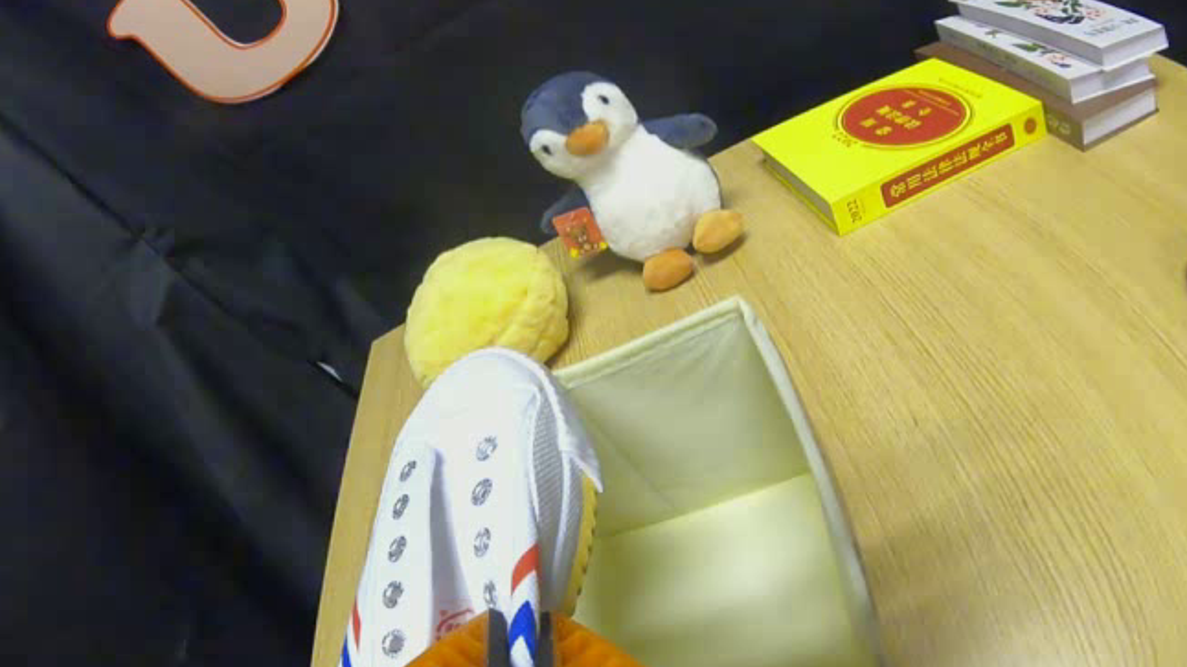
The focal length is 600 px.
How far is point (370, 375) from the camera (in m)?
0.76
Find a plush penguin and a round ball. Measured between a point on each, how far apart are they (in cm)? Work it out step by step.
Plush penguin: pixel (631, 177), depth: about 49.4 cm
Round ball: pixel (486, 305), depth: about 50.5 cm
Gap across the image: about 18.0 cm
Depth gap = 50.5 - 49.4 = 1.1 cm
Distance = sqrt(gap across the image^2 + depth gap^2) = sqrt(18.0^2 + 1.1^2) = 18.0 cm
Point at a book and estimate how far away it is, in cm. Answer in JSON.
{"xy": [899, 140], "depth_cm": 43.0}
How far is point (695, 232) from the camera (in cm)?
51.2
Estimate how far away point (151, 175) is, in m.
0.77
